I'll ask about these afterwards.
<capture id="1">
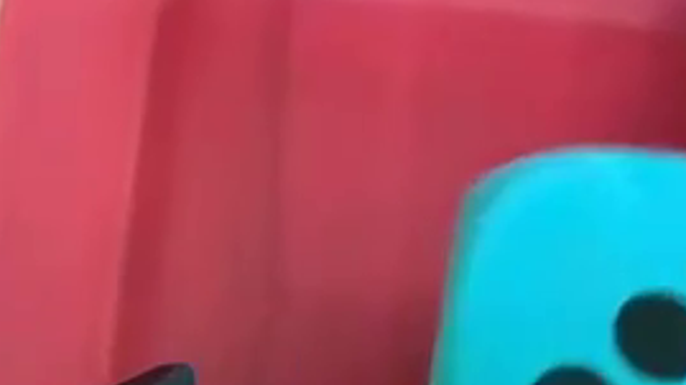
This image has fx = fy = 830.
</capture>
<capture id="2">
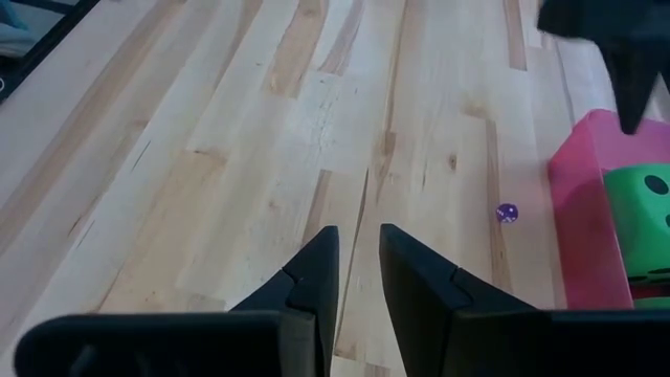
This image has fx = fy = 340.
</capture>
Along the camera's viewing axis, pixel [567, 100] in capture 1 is 23.8 centimeters out.
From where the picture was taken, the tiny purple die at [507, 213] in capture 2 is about 31.1 centimeters away.
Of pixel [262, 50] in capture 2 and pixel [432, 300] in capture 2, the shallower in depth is pixel [432, 300] in capture 2.
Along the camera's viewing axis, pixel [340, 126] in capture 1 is 24.1 centimeters out.
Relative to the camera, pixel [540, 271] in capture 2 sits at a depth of 29.5 centimeters.
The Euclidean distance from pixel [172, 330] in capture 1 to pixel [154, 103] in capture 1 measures 6.4 centimeters.
